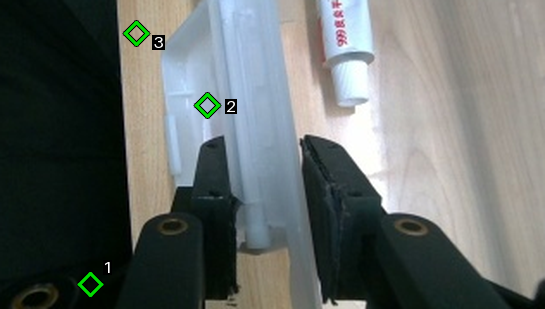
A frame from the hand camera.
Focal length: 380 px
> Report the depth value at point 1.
5.9 centimetres
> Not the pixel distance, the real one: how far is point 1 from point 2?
6.8 centimetres
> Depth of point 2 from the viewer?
11.5 centimetres
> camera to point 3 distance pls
17.6 centimetres
